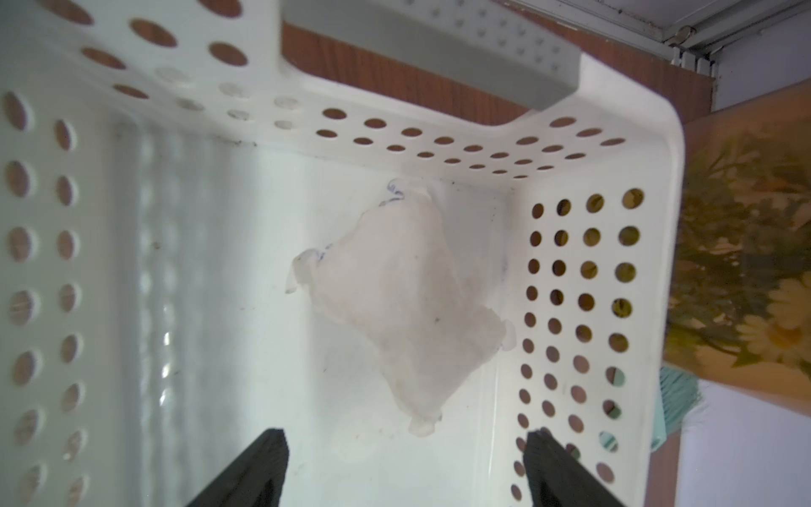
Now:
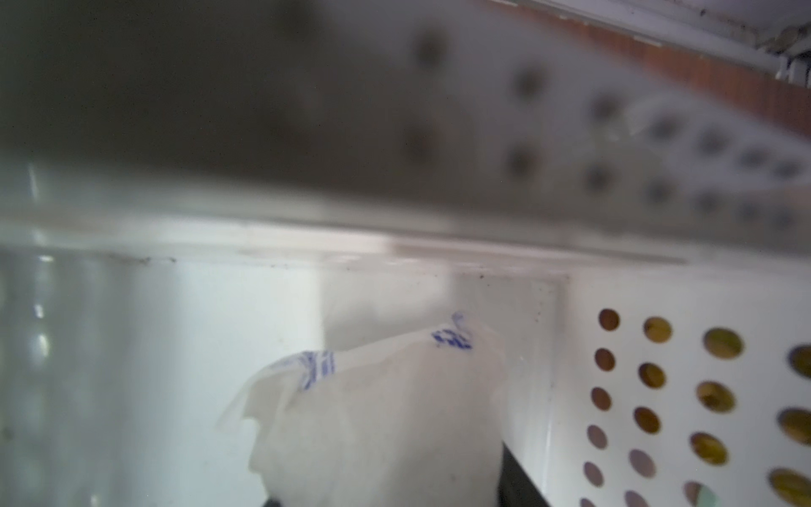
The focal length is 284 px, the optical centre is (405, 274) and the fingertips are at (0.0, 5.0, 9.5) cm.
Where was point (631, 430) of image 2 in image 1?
[550, 279]
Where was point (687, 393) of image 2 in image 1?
[578, 242]
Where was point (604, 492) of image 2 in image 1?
[536, 327]
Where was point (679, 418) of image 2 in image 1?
[573, 260]
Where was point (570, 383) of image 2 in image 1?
[515, 263]
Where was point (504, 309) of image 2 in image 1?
[466, 207]
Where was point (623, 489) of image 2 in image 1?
[547, 319]
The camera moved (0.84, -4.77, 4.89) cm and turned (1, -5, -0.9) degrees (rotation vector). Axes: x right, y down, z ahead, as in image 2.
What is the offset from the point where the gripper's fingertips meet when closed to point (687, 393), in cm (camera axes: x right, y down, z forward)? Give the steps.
In image 1: (578, 242)
Lens distortion: small, but non-square pixels can throw off triangulation
Estimated depth ≈ 9.3 cm
Right of the camera ≈ 9.3 cm
Down from the camera ≈ 3.6 cm
Offset = (right, down, depth) − fingertips = (9.3, 3.6, 9.3) − (0.0, 5.0, 9.5) = (9.3, -1.4, -0.2) cm
Would closing now pinch that exact spot? no
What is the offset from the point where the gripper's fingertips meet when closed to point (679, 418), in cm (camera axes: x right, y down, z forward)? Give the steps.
In image 1: (573, 260)
Lens distortion: small, but non-square pixels can throw off triangulation
Estimated depth ≈ 9.6 cm
Right of the camera ≈ 9.3 cm
Down from the camera ≈ 4.5 cm
Offset = (right, down, depth) − fingertips = (9.3, 4.5, 9.6) − (0.0, 5.0, 9.5) = (9.3, -0.5, 0.1) cm
Would closing now pinch that exact spot? no
